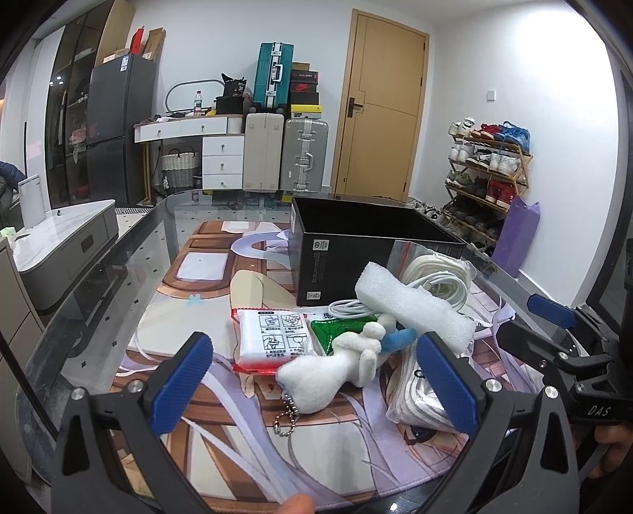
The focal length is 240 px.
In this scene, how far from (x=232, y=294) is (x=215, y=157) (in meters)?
1.870

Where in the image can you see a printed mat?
(221, 399)

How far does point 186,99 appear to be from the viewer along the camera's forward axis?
5.392 feet

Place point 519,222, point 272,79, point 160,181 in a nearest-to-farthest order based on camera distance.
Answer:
point 519,222, point 272,79, point 160,181

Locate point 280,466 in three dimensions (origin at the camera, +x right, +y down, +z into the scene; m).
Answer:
(-0.019, 0.114, 0.099)

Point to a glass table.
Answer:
(118, 276)

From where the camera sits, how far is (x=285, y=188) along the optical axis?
1939 mm

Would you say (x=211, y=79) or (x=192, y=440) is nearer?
(x=192, y=440)

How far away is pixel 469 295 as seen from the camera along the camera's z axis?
0.279 m

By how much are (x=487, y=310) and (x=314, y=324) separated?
229mm

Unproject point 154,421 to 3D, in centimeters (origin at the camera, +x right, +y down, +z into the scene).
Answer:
(-4.8, 4.8, 4.9)

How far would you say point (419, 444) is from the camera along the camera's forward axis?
0.114 m

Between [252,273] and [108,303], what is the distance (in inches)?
6.75

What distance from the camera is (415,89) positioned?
203.1cm

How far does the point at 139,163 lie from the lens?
164.9 centimetres

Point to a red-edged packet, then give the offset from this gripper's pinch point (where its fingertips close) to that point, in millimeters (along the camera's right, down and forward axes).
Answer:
(272, 336), offset (-29, 16, 30)

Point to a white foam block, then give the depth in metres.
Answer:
(411, 308), 0.153 metres

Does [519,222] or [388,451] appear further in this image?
[519,222]

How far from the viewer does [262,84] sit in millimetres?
1496

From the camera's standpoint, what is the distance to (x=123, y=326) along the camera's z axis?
16.5cm

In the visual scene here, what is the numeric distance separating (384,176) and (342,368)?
271.1 cm

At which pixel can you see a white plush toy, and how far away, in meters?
(328,371), 0.139 meters

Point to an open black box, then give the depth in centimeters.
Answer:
(355, 253), 21.3 centimeters
